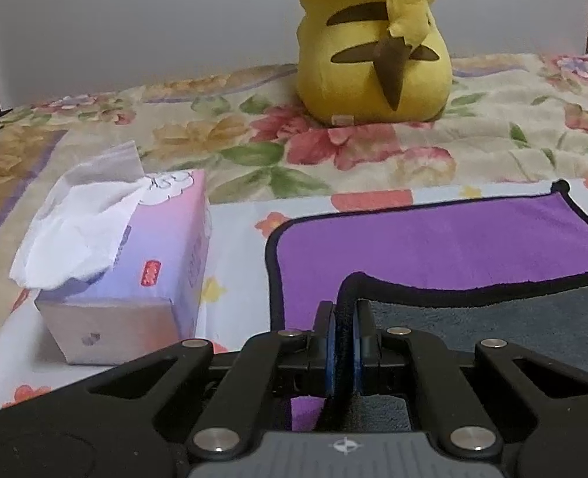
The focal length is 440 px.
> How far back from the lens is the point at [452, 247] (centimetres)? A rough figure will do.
33 centimetres
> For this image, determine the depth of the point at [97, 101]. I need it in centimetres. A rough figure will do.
76 centimetres
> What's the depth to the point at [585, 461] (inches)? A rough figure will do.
2 inches
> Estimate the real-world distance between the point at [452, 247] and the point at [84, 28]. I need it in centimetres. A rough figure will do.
163 centimetres
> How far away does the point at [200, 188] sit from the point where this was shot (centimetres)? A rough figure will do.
33 centimetres
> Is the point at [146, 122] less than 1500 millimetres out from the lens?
yes
